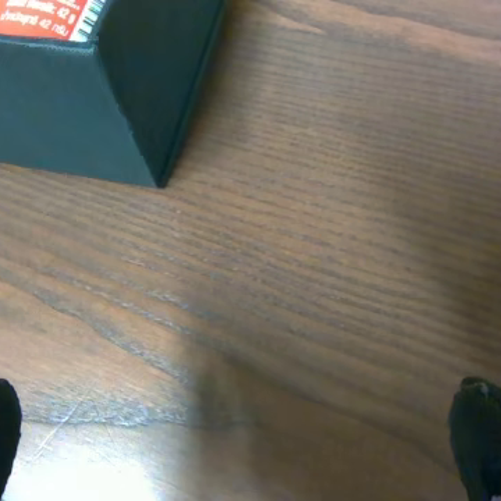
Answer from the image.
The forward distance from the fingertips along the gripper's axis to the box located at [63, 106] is 9cm.
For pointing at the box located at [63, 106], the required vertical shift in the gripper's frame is up.
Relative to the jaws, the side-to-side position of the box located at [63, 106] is 6cm left.
